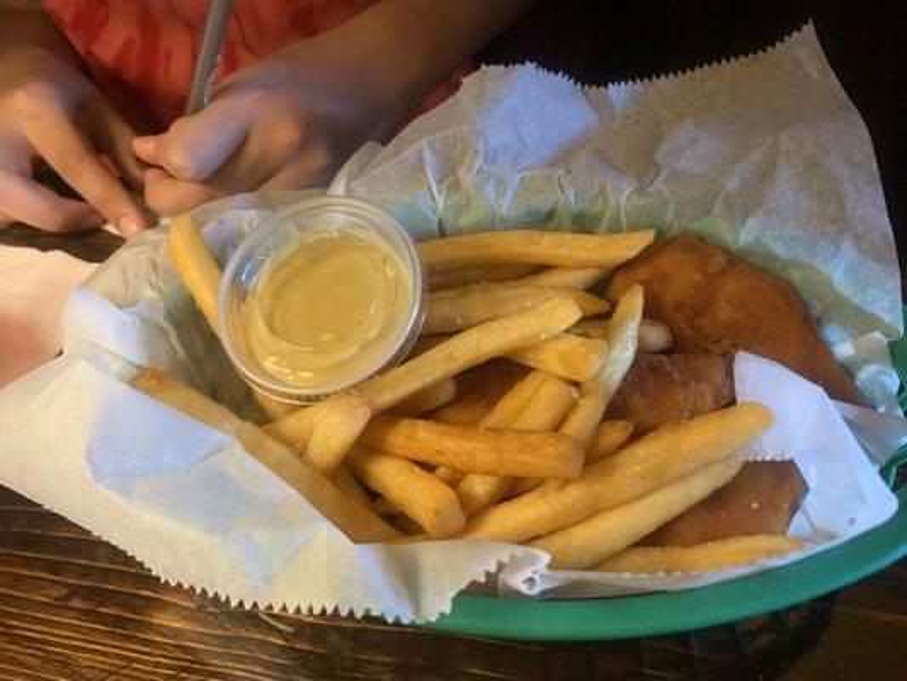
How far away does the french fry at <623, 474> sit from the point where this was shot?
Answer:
~34.8 cm
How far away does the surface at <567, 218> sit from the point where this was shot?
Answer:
~43.4 cm
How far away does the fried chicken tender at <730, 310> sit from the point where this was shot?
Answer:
~39.5 cm
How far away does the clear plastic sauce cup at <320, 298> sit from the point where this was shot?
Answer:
~40.2 cm
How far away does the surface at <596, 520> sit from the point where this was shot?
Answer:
~34.6 cm
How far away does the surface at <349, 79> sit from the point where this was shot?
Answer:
~49.1 cm
